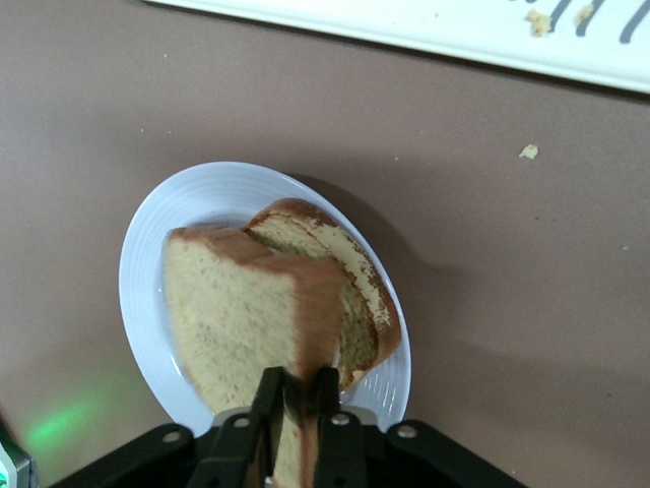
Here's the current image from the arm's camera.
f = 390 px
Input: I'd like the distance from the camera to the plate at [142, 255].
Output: About 0.272 m.
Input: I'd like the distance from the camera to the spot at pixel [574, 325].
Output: About 0.198 m.
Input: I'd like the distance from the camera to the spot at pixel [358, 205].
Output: About 0.232 m.
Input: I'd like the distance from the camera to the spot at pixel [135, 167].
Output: About 0.299 m.
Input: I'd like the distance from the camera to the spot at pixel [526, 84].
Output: About 0.183 m.
